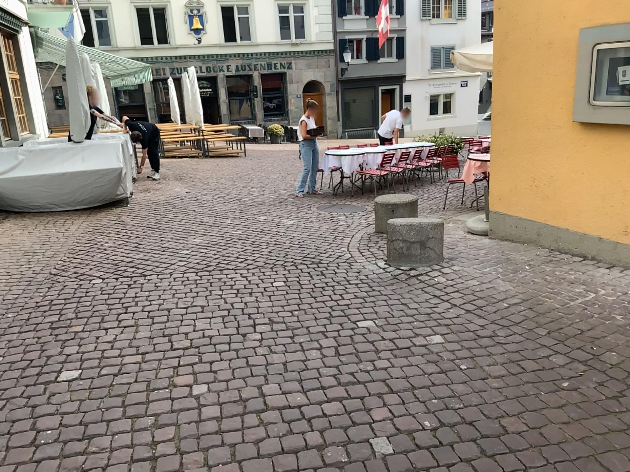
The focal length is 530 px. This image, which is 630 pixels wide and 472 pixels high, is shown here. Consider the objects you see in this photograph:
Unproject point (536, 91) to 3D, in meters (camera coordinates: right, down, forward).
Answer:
(1.93, -1.24, 4.48)

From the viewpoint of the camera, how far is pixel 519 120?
472 centimetres

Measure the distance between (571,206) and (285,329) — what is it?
105 inches

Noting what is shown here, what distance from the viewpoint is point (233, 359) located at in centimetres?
296

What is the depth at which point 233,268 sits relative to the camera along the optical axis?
461 centimetres

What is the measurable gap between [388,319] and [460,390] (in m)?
0.93

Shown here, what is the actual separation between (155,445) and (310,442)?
0.66 metres

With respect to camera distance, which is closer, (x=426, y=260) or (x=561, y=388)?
(x=561, y=388)

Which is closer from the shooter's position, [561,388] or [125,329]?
[561,388]

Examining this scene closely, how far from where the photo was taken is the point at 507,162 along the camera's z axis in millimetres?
4953

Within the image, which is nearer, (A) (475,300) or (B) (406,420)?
(B) (406,420)

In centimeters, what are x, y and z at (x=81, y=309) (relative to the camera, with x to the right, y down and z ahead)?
(-163, 53, 376)

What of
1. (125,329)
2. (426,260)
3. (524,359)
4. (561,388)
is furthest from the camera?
(426,260)

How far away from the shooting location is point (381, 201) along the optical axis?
488cm

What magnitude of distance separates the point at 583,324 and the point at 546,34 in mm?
2463

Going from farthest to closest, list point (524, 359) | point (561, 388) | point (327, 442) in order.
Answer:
point (524, 359), point (561, 388), point (327, 442)

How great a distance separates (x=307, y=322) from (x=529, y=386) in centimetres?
140

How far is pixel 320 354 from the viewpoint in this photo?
2.98 metres

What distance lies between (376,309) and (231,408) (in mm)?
1435

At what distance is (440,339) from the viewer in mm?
3109

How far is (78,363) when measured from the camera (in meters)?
2.95

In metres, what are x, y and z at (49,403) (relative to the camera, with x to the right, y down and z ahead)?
(-1.27, 0.81, 2.56)

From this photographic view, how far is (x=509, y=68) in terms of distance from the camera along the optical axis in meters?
4.67
